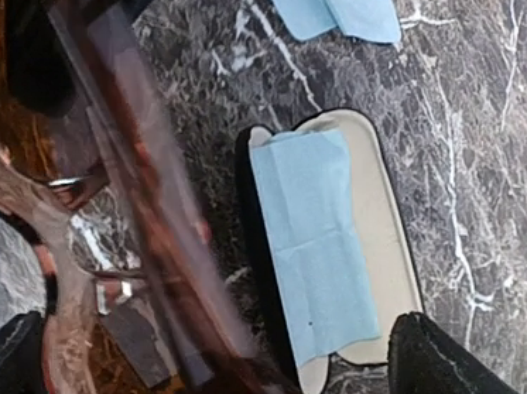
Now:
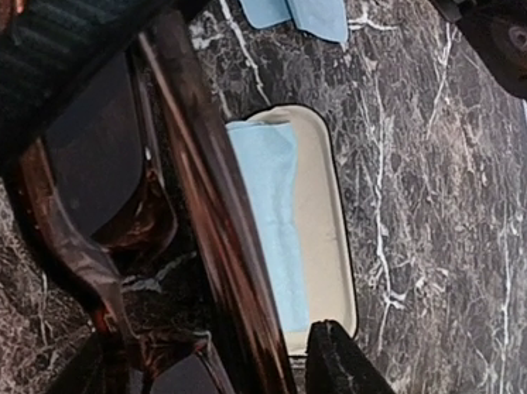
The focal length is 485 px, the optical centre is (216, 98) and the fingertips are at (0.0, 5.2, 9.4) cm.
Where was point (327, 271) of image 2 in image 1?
[392, 275]
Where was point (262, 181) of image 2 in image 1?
[316, 189]
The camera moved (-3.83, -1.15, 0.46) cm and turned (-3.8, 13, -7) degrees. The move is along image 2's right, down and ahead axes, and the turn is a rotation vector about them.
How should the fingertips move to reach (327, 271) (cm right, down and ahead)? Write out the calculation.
In image 1: (392, 275)
Lens distortion: too large to triangulate
Depth by eye ≈ 27.9 cm
Right of the camera ≈ 6.7 cm
Down from the camera ≈ 10.6 cm
From the fingertips = (right, down, depth) - fingertips = (6.7, 10.6, 27.9) - (0.0, 5.2, 9.4) = (6.7, 5.4, 18.5) cm
Between the fingers? no
